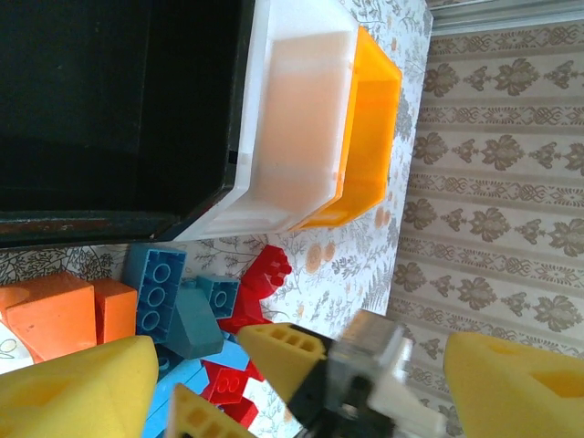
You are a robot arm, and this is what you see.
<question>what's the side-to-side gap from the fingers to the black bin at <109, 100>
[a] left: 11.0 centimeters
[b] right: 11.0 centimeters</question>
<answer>a</answer>
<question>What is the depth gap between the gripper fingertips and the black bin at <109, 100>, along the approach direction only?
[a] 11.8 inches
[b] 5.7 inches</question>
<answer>b</answer>
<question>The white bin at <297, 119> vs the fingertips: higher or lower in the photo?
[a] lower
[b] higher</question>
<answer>b</answer>
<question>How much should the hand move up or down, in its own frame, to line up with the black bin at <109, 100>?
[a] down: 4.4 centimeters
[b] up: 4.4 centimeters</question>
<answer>b</answer>
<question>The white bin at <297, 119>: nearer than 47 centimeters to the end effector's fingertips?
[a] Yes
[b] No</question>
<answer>a</answer>
